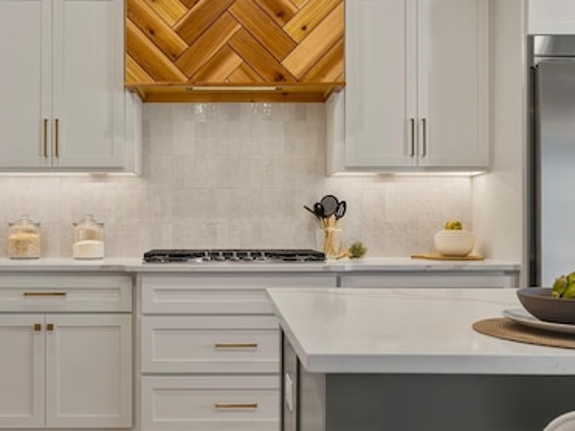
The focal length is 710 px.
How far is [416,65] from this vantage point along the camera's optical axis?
3615 millimetres

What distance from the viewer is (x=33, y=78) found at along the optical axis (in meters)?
3.43

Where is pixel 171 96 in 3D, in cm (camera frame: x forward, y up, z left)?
(378, 64, 63)

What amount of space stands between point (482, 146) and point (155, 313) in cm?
182

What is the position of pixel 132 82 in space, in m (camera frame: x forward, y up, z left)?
(3.38, 0.64, 0.75)

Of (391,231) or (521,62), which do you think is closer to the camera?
(521,62)

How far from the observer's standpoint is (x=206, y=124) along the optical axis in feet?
12.8

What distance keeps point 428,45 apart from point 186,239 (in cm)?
163

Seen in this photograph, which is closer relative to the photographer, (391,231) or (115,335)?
(115,335)

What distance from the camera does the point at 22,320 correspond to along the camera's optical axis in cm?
323

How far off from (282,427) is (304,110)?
7.45 feet

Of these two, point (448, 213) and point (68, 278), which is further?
point (448, 213)

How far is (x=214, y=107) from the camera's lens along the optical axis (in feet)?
12.8

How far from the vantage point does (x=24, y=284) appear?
324cm

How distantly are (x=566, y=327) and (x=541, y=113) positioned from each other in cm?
210

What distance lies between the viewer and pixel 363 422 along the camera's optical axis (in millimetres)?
1193

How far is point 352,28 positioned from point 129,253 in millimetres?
1677

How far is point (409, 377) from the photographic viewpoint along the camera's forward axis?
1.47 m

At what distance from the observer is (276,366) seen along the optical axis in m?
3.28

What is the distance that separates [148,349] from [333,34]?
175cm

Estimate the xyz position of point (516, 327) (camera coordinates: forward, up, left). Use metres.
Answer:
(1.43, -0.22, -0.45)
